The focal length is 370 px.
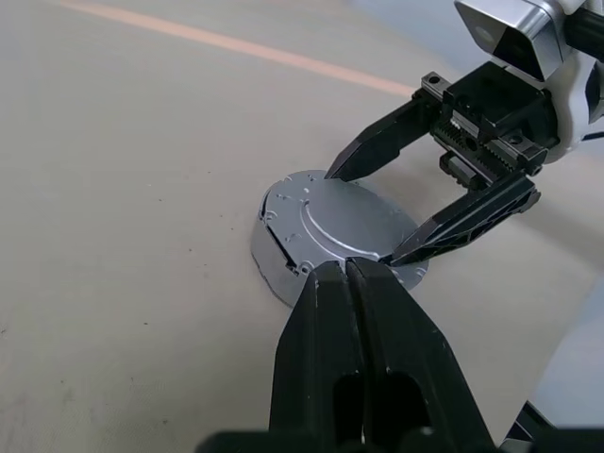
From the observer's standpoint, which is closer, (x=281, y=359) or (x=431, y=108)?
(x=281, y=359)

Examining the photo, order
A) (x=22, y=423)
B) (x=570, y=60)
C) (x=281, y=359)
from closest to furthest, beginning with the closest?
1. (x=281, y=359)
2. (x=22, y=423)
3. (x=570, y=60)

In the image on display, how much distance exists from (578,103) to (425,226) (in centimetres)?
9.1

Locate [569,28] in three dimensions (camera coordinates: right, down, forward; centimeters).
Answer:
(10.2, -7.7, 14.0)

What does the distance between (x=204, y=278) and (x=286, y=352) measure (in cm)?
11.3

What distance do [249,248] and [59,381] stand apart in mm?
99

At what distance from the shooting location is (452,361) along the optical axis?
0.207 feet

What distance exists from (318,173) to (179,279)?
9.8cm

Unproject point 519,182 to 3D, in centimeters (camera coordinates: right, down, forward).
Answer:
(9.9, -2.1, 16.8)

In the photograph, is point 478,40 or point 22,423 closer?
point 22,423

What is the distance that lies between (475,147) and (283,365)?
0.576 feet

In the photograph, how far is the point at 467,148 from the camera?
0.200 metres

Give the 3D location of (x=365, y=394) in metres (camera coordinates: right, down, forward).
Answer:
(0.011, 0.028, 0.062)

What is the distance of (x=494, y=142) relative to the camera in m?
0.183

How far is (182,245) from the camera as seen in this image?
0.181 metres

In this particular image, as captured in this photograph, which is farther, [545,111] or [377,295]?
[545,111]

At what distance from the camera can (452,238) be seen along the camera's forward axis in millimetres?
167

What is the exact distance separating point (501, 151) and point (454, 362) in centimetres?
14.9

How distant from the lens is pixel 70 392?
4.84 inches

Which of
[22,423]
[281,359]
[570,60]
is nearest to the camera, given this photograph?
[281,359]

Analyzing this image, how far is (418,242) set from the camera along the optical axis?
170 millimetres

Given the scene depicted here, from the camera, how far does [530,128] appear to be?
179 mm

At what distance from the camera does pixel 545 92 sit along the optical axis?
0.577 feet
